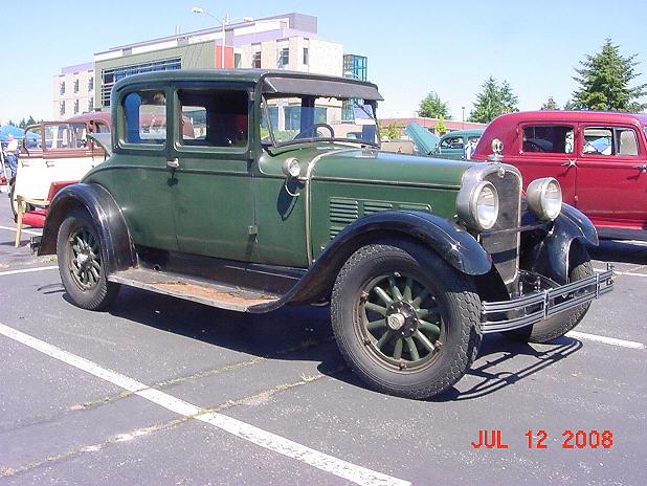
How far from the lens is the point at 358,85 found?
5.90 m

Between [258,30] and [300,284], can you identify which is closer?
[300,284]

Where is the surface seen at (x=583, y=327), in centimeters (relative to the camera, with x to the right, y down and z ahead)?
(212, 69, 592)

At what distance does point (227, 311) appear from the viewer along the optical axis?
6.30 m

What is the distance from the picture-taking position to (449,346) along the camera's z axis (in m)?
3.99

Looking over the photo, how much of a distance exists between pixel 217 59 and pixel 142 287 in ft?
178

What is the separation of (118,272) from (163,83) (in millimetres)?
1544

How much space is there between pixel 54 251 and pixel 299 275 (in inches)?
111

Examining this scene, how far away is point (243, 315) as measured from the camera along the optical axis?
617 cm

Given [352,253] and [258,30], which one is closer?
[352,253]

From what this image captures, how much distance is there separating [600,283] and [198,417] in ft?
8.68

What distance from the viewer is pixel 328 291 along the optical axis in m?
4.77

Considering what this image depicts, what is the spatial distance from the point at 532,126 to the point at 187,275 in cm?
574

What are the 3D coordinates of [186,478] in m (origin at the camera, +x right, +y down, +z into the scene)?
(-0.61, 1.05, 3.23)

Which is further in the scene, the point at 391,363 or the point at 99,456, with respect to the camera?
the point at 391,363

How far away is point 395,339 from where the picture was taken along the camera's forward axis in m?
4.27

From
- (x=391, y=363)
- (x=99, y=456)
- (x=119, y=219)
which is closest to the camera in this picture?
(x=99, y=456)

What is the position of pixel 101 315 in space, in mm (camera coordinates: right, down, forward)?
(-1880, 615, 6129)

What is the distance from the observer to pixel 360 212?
469cm

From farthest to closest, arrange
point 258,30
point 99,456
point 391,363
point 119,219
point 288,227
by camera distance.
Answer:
point 258,30 > point 119,219 > point 288,227 > point 391,363 > point 99,456

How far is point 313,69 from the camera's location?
190ft

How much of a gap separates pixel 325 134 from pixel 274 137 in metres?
0.54

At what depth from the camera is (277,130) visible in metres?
5.18
